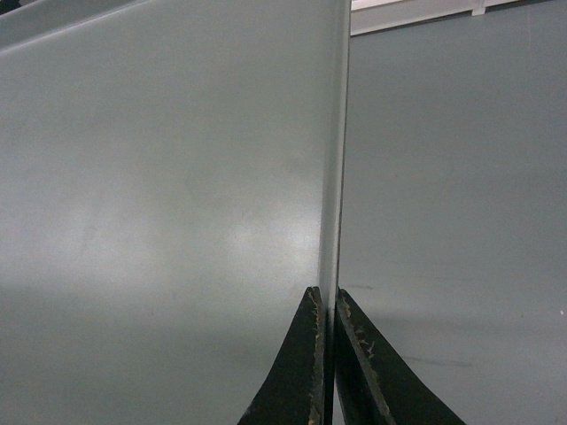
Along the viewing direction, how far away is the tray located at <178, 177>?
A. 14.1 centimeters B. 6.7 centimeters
A
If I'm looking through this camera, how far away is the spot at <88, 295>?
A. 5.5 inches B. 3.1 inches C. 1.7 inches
A
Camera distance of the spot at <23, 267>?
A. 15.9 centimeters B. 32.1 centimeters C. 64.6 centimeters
A
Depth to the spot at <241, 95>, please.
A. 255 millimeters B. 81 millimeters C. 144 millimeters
C
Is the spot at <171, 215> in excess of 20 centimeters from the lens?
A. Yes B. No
B
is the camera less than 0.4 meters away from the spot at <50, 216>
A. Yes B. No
A
